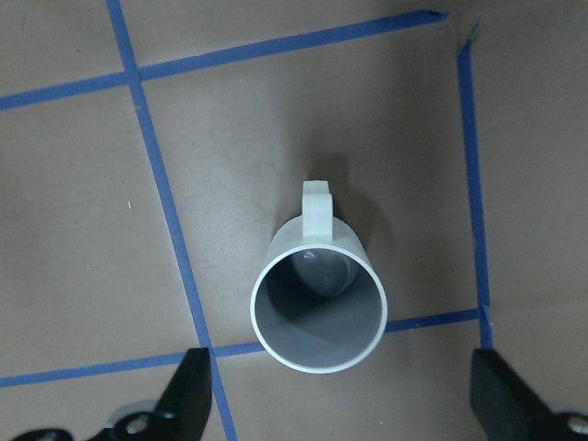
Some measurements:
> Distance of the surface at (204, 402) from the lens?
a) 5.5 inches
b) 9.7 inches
a) 5.5 inches
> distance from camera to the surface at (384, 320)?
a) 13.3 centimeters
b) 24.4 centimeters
b) 24.4 centimeters
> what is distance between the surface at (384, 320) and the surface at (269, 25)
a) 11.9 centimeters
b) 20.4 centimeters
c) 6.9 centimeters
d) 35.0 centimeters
b) 20.4 centimeters
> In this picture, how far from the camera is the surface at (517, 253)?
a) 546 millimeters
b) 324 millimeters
b) 324 millimeters
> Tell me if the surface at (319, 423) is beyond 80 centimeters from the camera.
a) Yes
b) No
b) No
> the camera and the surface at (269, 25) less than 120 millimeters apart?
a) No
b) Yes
a) No
